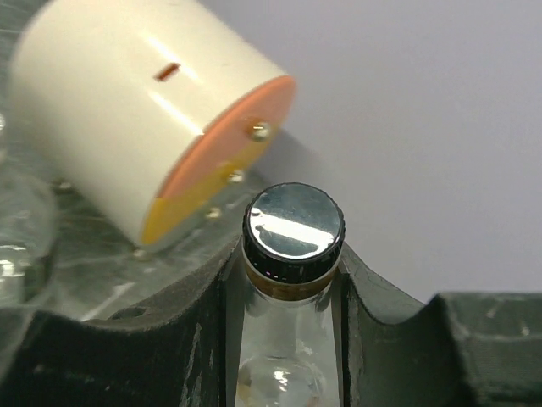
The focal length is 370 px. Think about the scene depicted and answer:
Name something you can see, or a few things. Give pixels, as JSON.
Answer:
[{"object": "clear glass bottle", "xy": [295, 222]}]

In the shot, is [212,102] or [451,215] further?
[451,215]

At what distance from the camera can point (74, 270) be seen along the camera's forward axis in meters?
0.427

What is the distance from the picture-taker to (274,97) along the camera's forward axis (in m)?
0.359

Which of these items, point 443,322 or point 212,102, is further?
point 212,102

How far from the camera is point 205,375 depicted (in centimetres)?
8.0

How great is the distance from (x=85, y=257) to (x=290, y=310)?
1.281ft

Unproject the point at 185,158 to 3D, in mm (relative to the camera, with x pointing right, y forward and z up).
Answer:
(-66, 299, 36)

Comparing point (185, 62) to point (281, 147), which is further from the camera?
point (281, 147)

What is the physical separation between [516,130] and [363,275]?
39.7 cm

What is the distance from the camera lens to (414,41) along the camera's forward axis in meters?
0.408

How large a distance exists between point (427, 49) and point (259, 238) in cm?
40.1

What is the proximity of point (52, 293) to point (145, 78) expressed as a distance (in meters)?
0.253

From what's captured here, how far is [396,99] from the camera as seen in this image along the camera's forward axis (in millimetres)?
450

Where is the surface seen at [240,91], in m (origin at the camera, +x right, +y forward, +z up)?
(-0.025, 0.316, 0.095)

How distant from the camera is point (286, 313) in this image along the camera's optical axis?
117 millimetres

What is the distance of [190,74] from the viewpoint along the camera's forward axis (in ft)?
1.017

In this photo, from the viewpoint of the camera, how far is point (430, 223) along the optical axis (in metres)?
0.501
